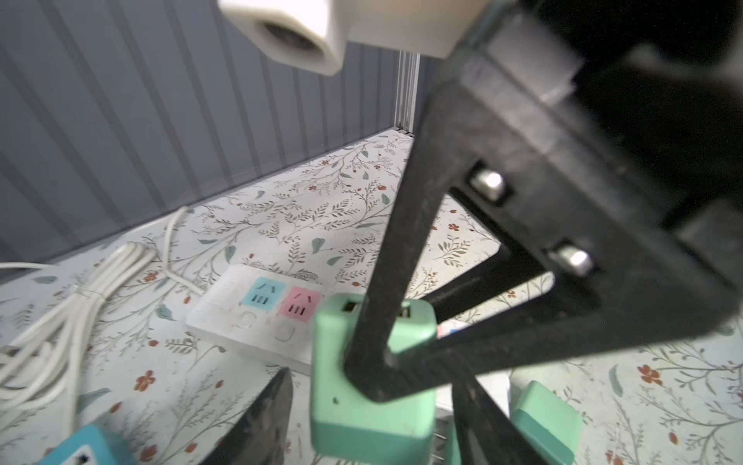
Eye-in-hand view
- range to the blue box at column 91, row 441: 0.182 m
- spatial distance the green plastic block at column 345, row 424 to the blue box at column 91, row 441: 0.229 m
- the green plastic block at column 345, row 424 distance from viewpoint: 0.081 m
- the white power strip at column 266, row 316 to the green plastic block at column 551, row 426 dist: 0.254 m
